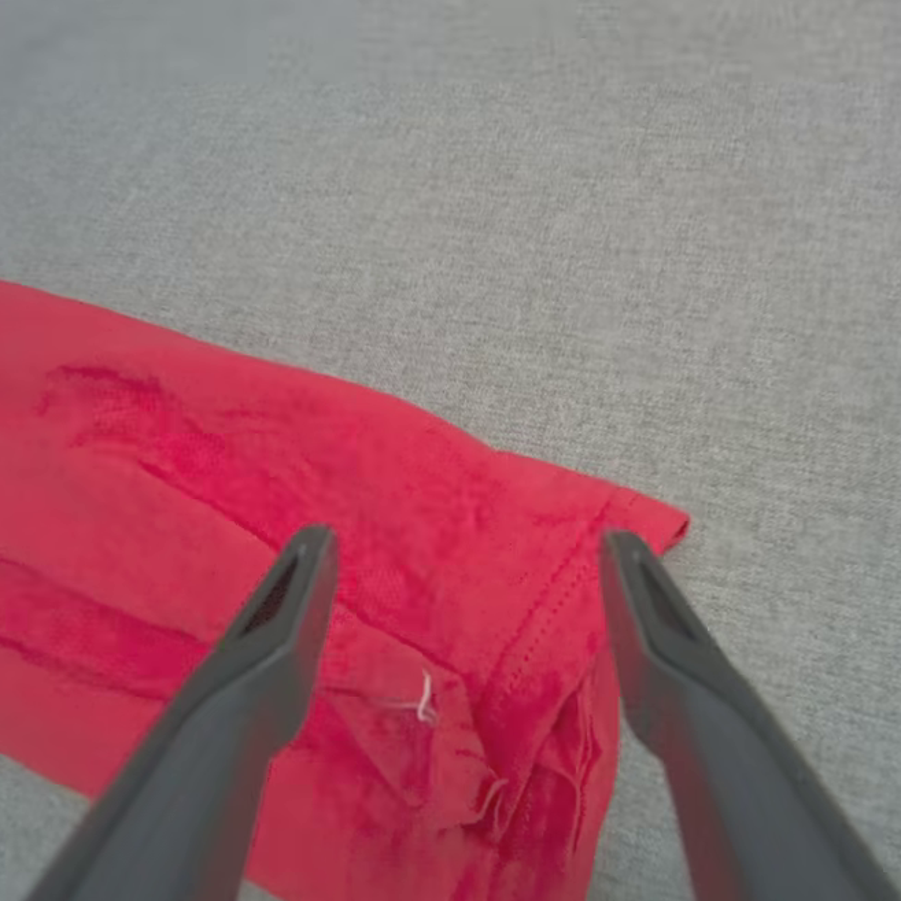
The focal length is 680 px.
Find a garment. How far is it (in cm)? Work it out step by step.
Pixel: (106, 458)
Edges: (30, 766), (196, 340)
Apparent size = √((196 − 30)² + (766 − 340)²) = 457 px
Actual size ≈ 13.4 cm
Depth = focal length × actual size / apparent size = 680 × 13.4 / 457 = 19.9 cm
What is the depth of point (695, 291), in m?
0.194
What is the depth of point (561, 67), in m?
0.250
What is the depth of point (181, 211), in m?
0.261
